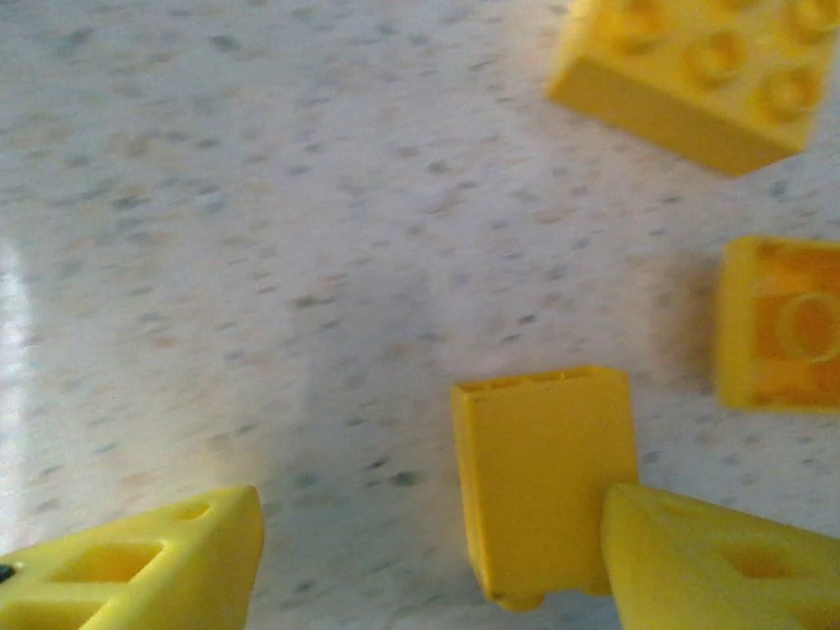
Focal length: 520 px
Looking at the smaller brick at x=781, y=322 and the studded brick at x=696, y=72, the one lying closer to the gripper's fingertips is the smaller brick.
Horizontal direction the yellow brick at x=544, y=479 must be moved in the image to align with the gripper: left.
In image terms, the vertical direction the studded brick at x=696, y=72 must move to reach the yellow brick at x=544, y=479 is down.
